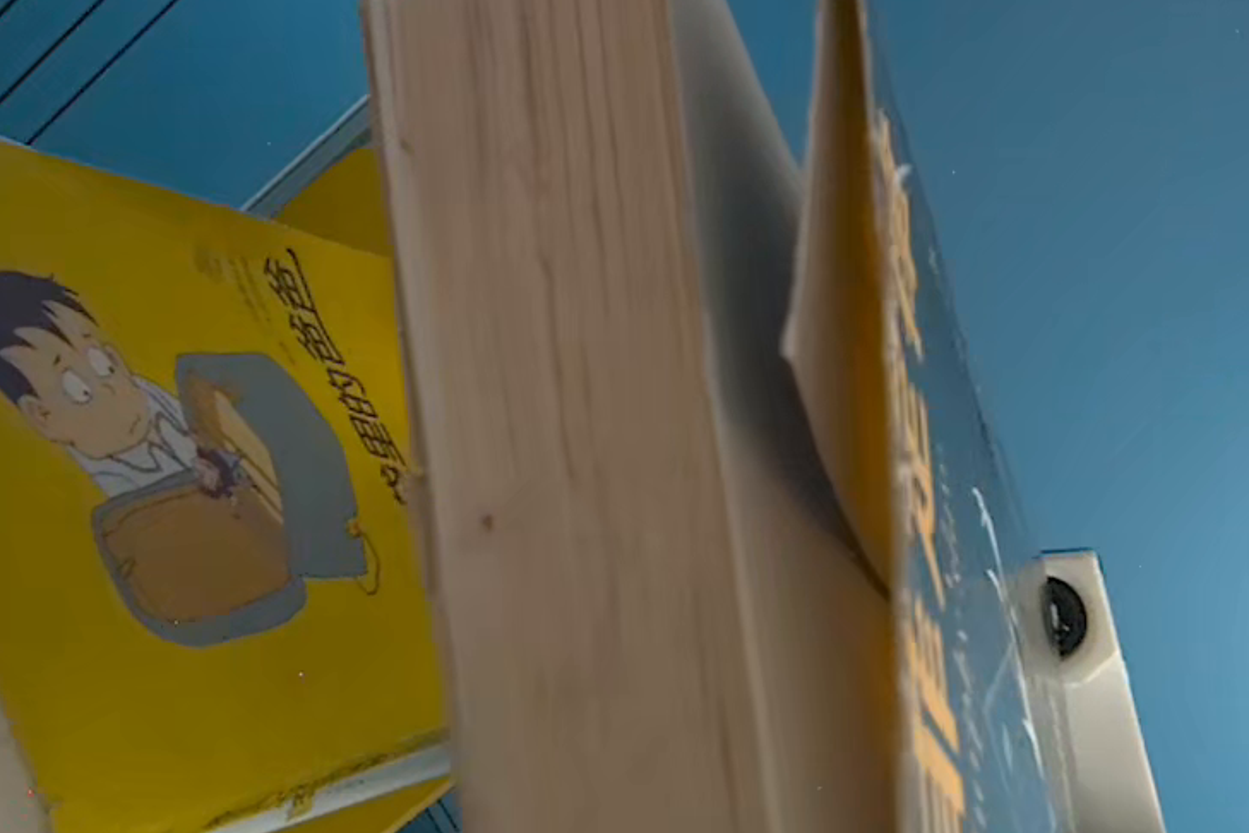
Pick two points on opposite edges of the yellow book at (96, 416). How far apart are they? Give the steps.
True size ~ 14.6 cm
Opposite edges: (21, 146), (211, 828)
Apparent size = sqrt((211 - 21)**2 + (828 - 146)**2) = 708 px
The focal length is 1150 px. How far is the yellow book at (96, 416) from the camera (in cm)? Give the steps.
Depth = focal length * true size / apparent size = 1150 * 14.6 / 708 = 23.7 cm
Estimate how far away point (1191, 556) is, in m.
0.698
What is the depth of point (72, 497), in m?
0.216
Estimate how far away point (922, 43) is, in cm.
74.1
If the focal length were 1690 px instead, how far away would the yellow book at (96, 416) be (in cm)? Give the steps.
Depth = focal length * true size / apparent size = 1690 * 14.6 / 708 = 34.9 cm
